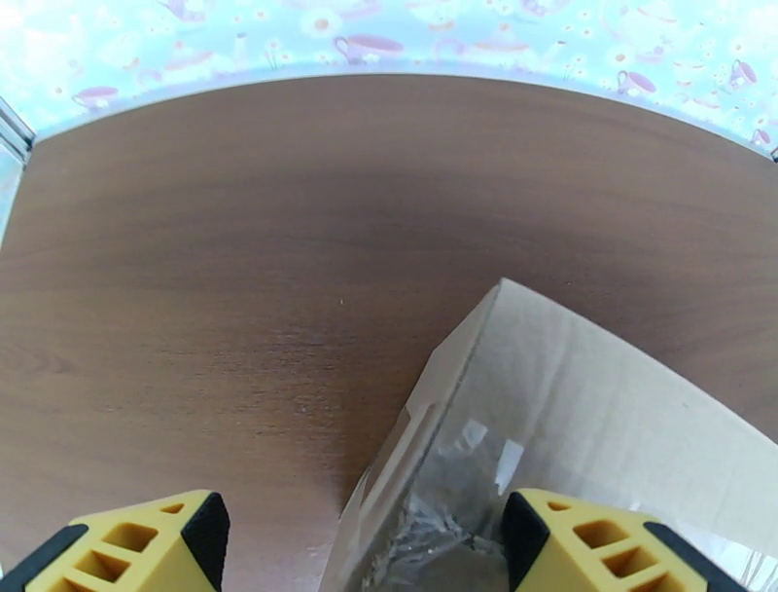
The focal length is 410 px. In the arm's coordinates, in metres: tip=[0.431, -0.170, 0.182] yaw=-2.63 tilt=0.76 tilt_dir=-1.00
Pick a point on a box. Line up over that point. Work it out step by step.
Box: at (530, 397)
Where the gripper would land: (379, 507)
Error right in the picture ~ 0.035 m
Error up in the picture ~ 0.026 m
Picture right, in the arm's axes = (cos(yaw), sin(yaw)) = (cos(-2.63), sin(-2.63)) = (-0.872, -0.490)
Picture up, in the arm's axes = (-sin(yaw), cos(yaw)) = (0.490, -0.872)
Move = error right * picture right + error up * picture up = 0.035 * (-0.872, -0.490) + 0.026 * (0.490, -0.872) = (-0.018, -0.040) m
Goal = tip + move = (0.431, -0.170) + (-0.018, -0.040) = (0.413, -0.210) m
Length of the move = sqrt((-0.018)**2 + (-0.040)**2) = 0.044 m
Lined up before moving (within 0.02 m)? 0.044 >= 0.02, so no
